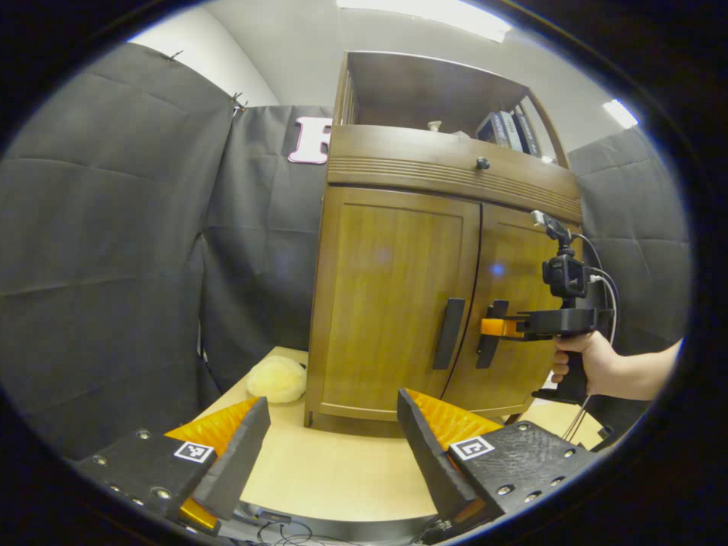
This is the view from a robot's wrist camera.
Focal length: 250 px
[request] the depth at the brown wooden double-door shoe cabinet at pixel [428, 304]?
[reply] Around 371 mm.
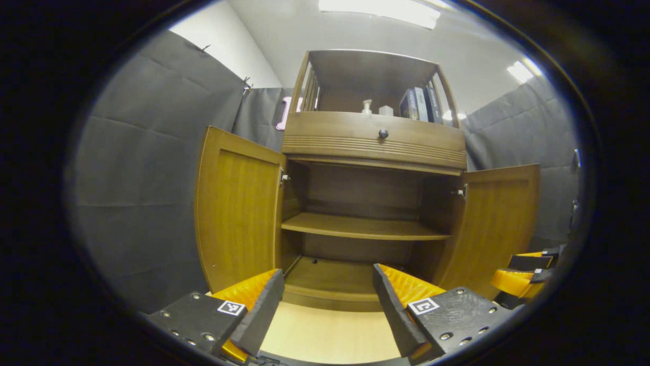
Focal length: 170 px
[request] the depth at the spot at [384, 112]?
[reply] Around 613 mm.
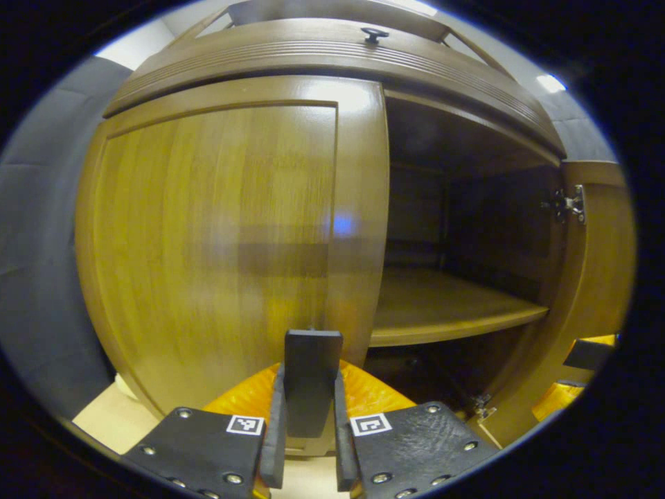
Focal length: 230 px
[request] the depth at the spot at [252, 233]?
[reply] Around 132 mm.
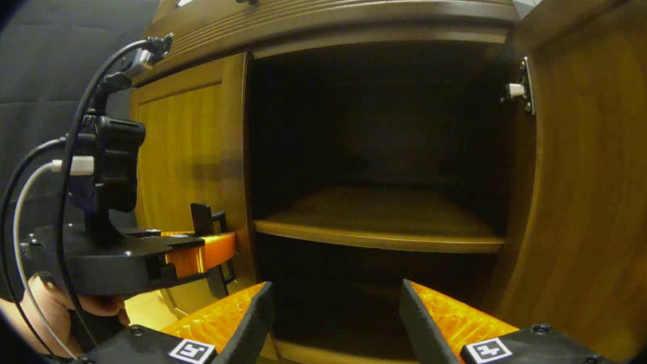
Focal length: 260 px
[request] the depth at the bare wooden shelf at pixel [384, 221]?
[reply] Around 287 mm.
